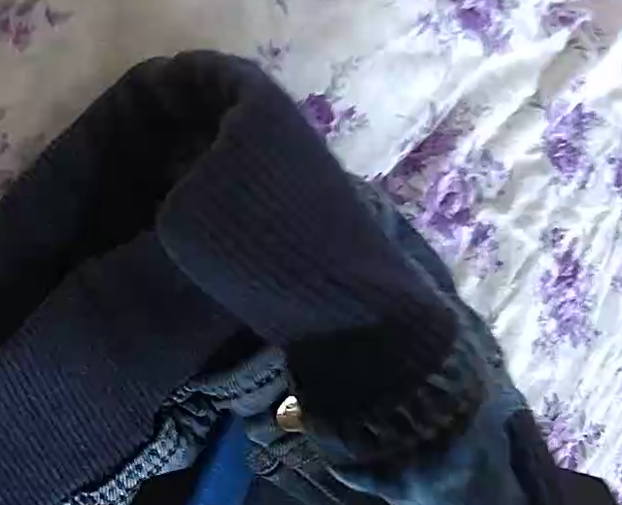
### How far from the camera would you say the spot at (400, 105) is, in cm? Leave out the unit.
18

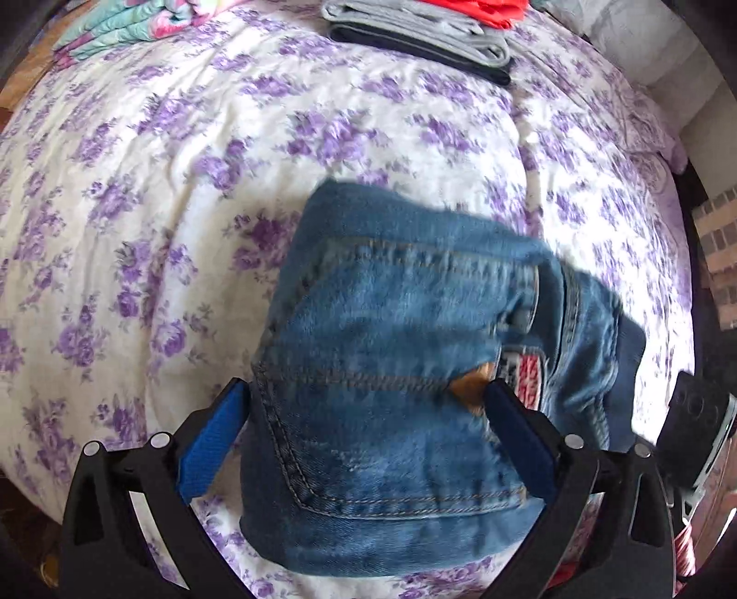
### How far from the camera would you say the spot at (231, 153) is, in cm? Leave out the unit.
16

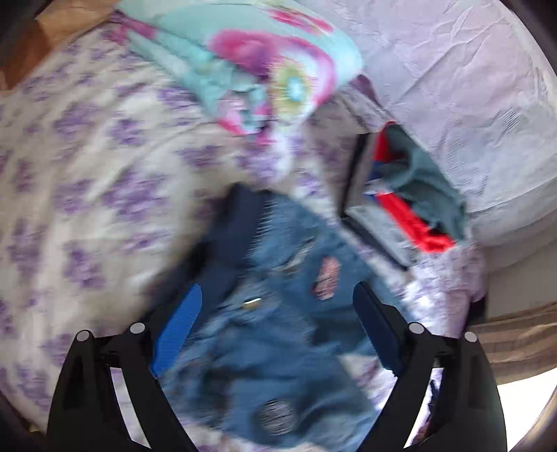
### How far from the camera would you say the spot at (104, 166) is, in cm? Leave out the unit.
17

